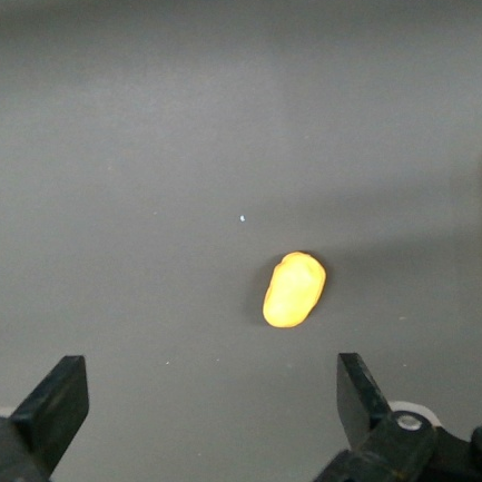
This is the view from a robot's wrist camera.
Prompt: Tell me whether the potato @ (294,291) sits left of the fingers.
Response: No.

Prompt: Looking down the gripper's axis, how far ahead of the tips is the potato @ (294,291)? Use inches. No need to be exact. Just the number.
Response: 13

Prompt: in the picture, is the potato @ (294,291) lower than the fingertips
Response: No.

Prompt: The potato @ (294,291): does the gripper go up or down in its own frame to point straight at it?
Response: down

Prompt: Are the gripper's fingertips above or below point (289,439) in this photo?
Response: Above.

